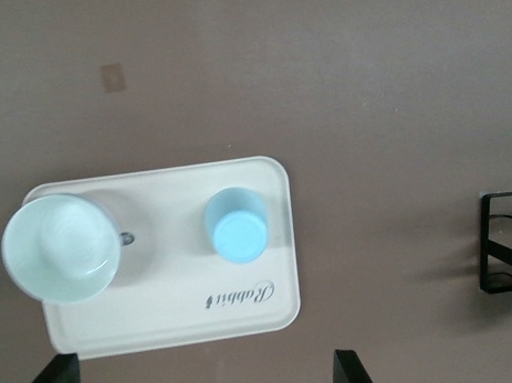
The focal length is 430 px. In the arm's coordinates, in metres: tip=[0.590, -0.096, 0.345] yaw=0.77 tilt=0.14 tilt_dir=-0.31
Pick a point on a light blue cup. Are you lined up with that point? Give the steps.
Light blue cup: pixel (236, 212)
Going straight down, the gripper lands at: (207, 189)
Offset right in the image ≈ 0.028 m
Offset up in the image ≈ -0.009 m
Image right, in the arm's axes = (cos(yaw), sin(yaw)) = (cos(0.77), sin(0.77)) = (0.718, 0.696)
Image up, in the arm's axes = (-sin(yaw), cos(yaw)) = (-0.696, 0.718)
Move = offset right * image right + offset up * image up = 0.028 * (0.718, 0.696) + (-0.009) * (-0.696, 0.718) = (0.026, 0.013) m
Target = tip + move = (0.590, -0.096) + (0.026, 0.013) = (0.616, -0.083) m
Distance to move = sqrt(0.026^2 + 0.013^2) = 0.029 m
Lined up (within 0.02 m)? 0.029 >= 0.02, so no
